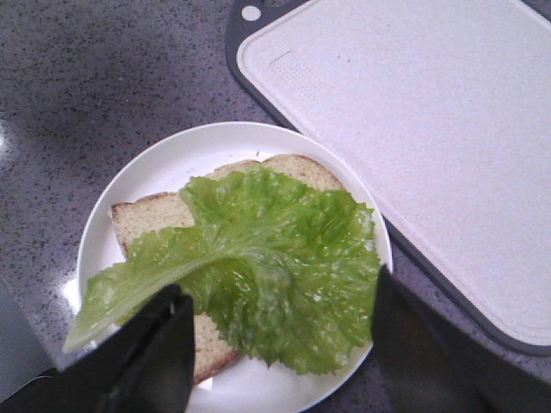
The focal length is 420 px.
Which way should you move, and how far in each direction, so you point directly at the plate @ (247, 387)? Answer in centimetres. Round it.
2 cm left; 11 cm down

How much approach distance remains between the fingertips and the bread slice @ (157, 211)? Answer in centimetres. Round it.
14 cm

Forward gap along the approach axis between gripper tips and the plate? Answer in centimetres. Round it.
8 cm

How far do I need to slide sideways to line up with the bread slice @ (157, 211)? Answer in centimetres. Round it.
7 cm left

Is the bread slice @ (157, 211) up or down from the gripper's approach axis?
down

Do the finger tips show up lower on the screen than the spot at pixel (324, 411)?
no

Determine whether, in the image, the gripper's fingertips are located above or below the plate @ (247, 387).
above

